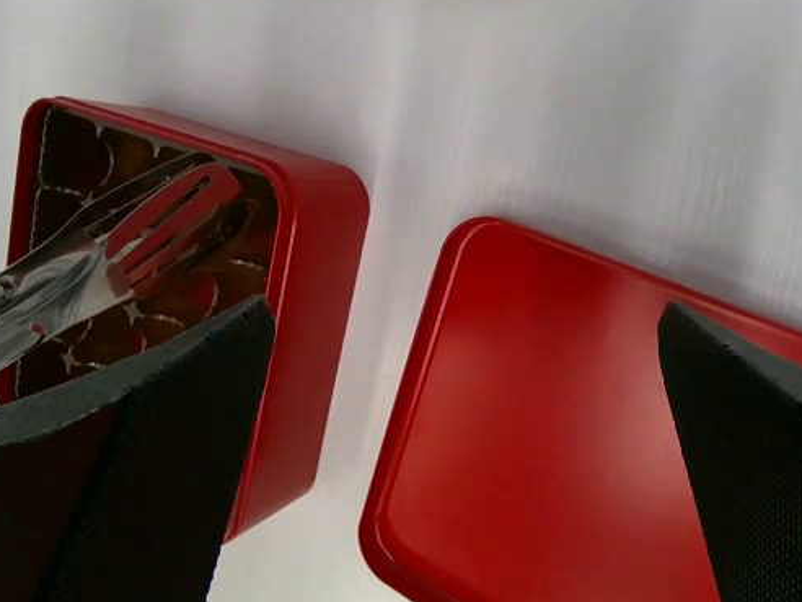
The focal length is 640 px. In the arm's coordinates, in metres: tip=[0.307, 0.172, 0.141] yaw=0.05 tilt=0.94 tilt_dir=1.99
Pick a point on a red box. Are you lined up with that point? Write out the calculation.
Red box: at (318, 196)
Where the gripper would land if it went straight down: (601, 277)
Gap right in the image ≈ -0.116 m
Gap up in the image ≈ 0.033 m
Image right, in the arm's axes = (cos(yaw), sin(yaw)) = (cos(0.05), sin(0.05)) = (0.999, 0.050)
Image up, in the arm's axes = (-sin(yaw), cos(yaw)) = (-0.050, 0.999)
Move = gap right × image right + gap up × image up = -0.116 × (0.999, 0.050) + 0.033 × (-0.050, 0.999) = (-0.118, 0.027) m
Target = tip + move = (0.307, 0.172) + (-0.118, 0.027) = (0.189, 0.199) m
Length of the move = √((-0.118)² + 0.027²) = 0.121 m
Lined up (within 0.02 m)? 0.121 ≥ 0.02, so no
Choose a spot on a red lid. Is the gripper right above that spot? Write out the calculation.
Red lid: at (532, 500)
Where the gripper would land if it went straight down: (601, 277)
Gap right in the image ≈ -0.030 m
Gap up in the image ≈ -0.100 m
Image right, in the arm's axes = (cos(yaw), sin(yaw)) = (cos(0.05), sin(0.05)) = (0.999, 0.050)
Image up, in the arm's axes = (-sin(yaw), cos(yaw)) = (-0.050, 0.999)
Move = gap right × image right + gap up × image up = -0.030 × (0.999, 0.050) + (-0.100) × (-0.050, 0.999) = (-0.025, -0.101) m
Target = tip + move = (0.307, 0.172) + (-0.025, -0.101) = (0.282, 0.071) m
Length of the move = √((-0.025)² + (-0.101)²) = 0.104 m
Lined up (within 0.02 m)? 0.104 ≥ 0.02, so no
